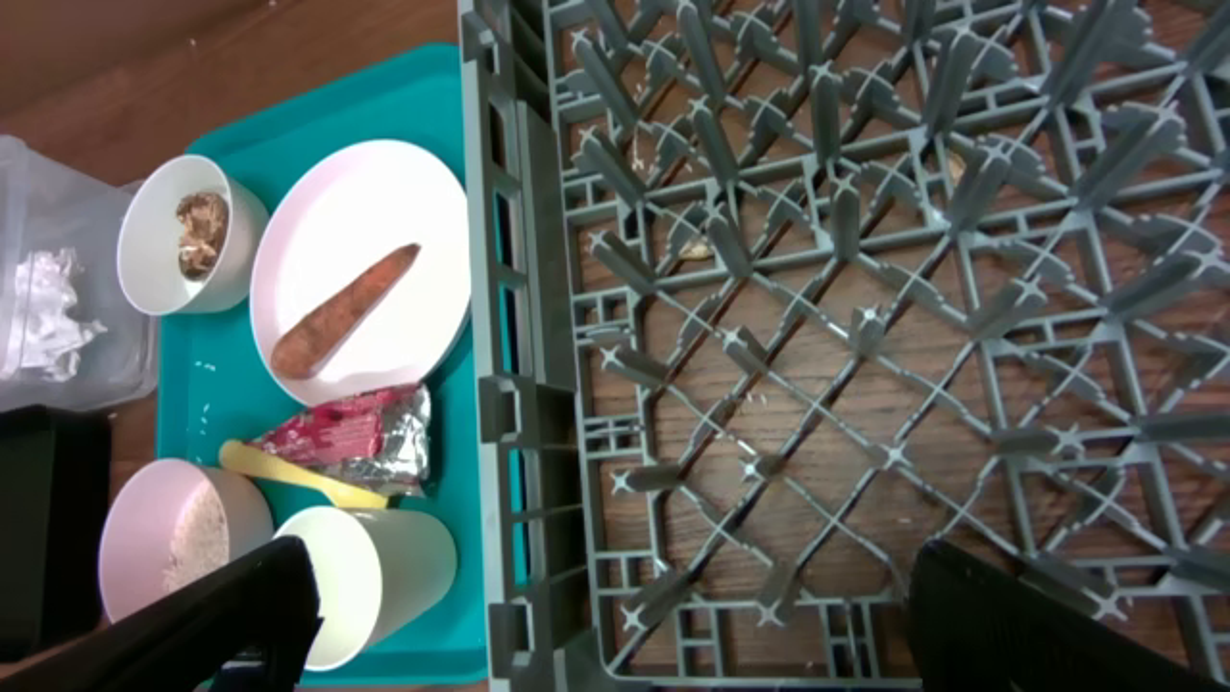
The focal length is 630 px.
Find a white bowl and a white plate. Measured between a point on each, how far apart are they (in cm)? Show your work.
White bowl: pixel (164, 295), depth ≈ 46.4 cm
White plate: pixel (377, 198), depth ≈ 43.0 cm
Gap across the image ≈ 18.5 cm
Depth gap = 46.4 - 43.0 = 3.4 cm
Distance = √(gap across the image² + depth gap²) = √(18.5² + 3.4²) = 18.8 cm
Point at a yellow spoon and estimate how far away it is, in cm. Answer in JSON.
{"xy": [241, 458], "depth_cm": 42.9}
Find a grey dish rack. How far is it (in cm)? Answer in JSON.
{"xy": [992, 150], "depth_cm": 22.5}
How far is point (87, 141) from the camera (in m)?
0.584
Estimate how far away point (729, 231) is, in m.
0.280
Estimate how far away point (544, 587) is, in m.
0.287
